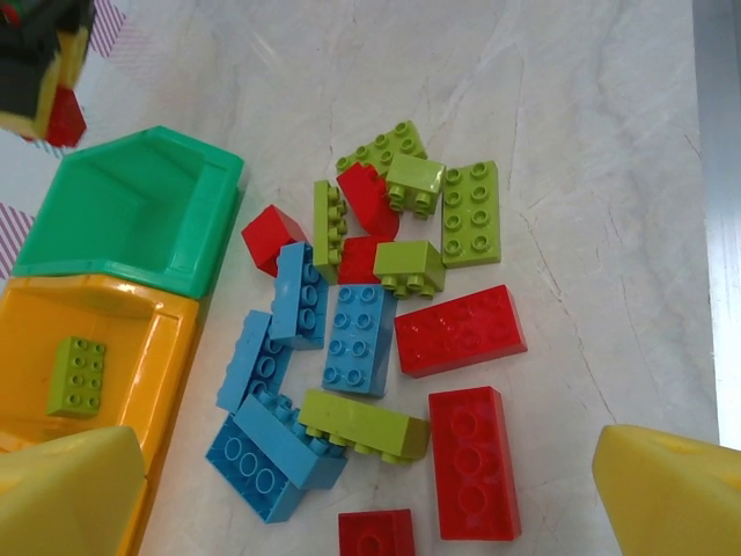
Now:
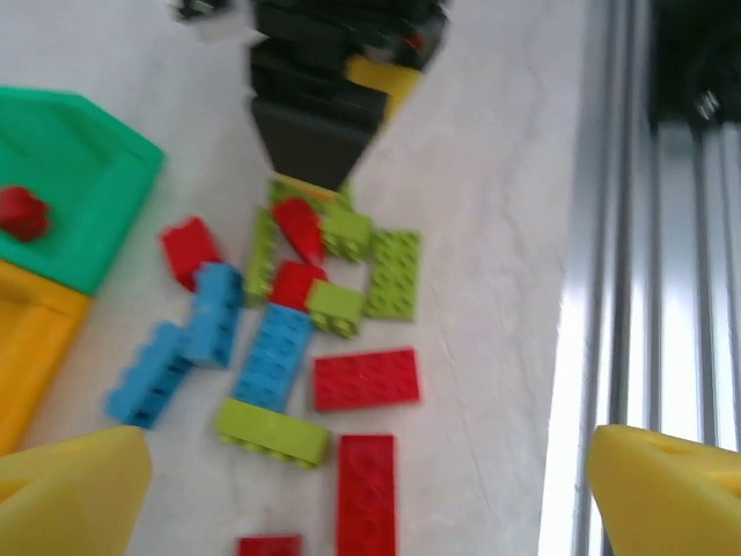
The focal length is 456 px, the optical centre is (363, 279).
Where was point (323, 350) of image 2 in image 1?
[405, 311]
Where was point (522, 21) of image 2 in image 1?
out of view
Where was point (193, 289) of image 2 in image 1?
[276, 274]
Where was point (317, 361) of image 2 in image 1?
[398, 322]
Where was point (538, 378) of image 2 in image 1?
[683, 294]
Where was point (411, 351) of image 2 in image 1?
[502, 290]
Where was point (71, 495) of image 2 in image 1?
on the gripper
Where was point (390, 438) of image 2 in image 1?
[488, 390]
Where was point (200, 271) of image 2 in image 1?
[279, 256]
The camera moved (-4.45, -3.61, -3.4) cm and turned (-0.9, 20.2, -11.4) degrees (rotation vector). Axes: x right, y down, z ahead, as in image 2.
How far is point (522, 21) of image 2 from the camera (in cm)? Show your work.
Same point in image 1: out of view, so can't triangulate
Estimated depth ~ 40.4 cm
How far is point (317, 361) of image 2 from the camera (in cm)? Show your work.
Same point in image 1: (398, 322)
Lens distortion: small
Corrected for the turn = (398, 322) rotated by (0.9, -20.2, 11.4) degrees = (226, 306)
Parallax in x = 226 - 317 = -91 px
Pixels from centre = 226 - 363 = -137 px
Depth = (focal length * move right - pixels from centre * move ahead) / parallax = (456 * (-4.45) - (-137) * (-3.4)) / (-91) = (-2029.2 - 465.8) / (-91) = -2495 / (-91) = 27.4 cm
